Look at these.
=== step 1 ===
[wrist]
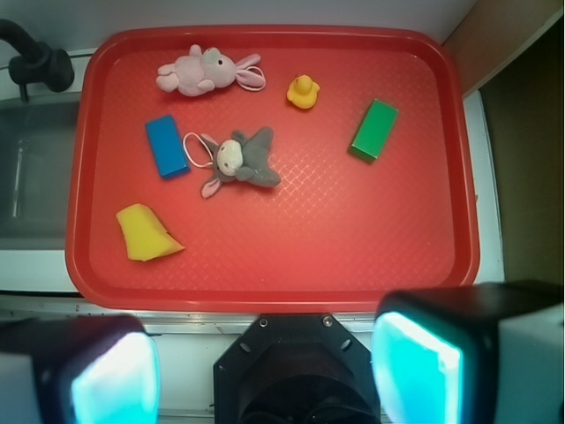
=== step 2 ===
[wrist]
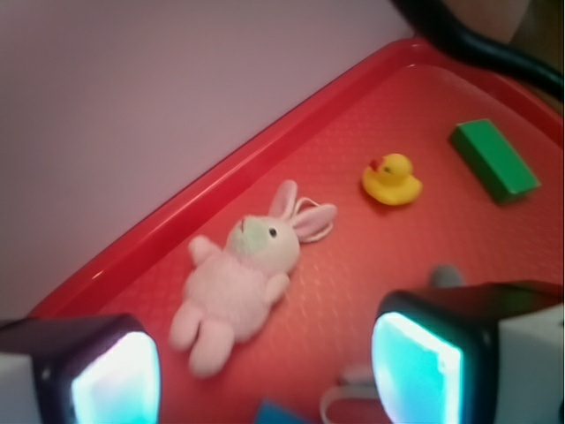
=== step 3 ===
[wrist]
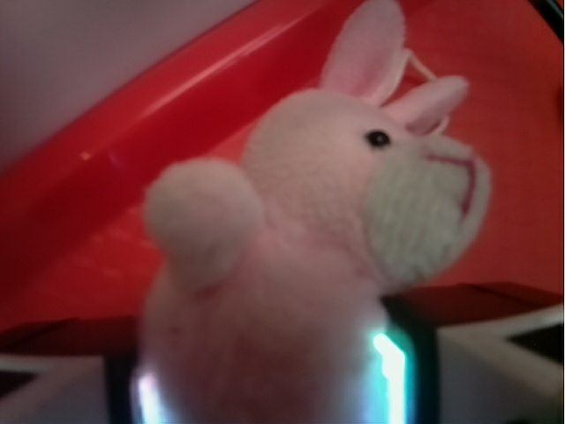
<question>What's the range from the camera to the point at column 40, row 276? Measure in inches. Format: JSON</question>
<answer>{"answer_in": 5.1}</answer>
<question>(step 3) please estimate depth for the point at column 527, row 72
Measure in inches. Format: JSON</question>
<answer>{"answer_in": 5.8}</answer>
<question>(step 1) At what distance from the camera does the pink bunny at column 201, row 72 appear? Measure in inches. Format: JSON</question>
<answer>{"answer_in": 13.9}</answer>
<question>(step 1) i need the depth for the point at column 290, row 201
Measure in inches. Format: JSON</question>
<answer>{"answer_in": 13.9}</answer>
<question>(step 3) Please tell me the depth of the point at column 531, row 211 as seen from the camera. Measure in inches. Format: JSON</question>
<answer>{"answer_in": 5.3}</answer>
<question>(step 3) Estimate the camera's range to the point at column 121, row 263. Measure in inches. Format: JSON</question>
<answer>{"answer_in": 5.2}</answer>
